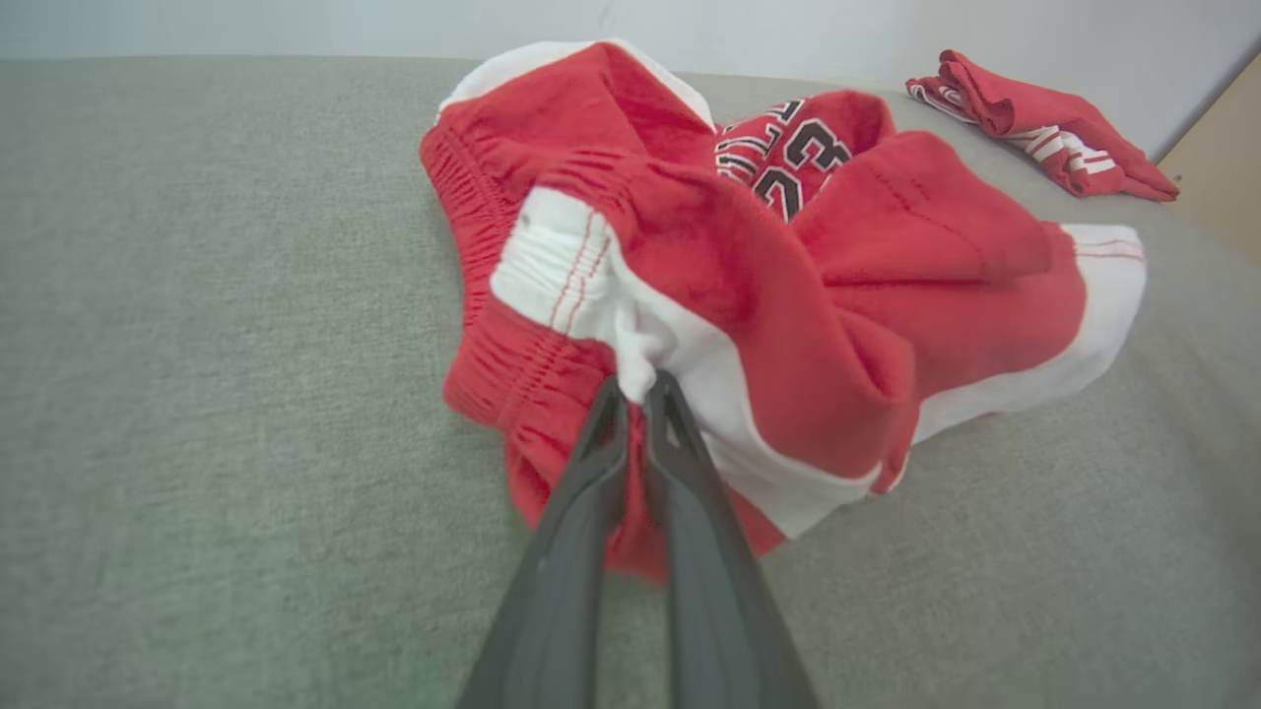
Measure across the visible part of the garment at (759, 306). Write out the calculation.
True span ≈ 20.8 cm
Endpoints: (463, 268), (1116, 352)
Span in the image = √((1116 − 463)² + (352 − 268)²) = 658 px
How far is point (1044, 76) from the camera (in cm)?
70.3
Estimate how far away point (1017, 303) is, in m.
0.126
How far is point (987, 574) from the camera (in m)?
0.149
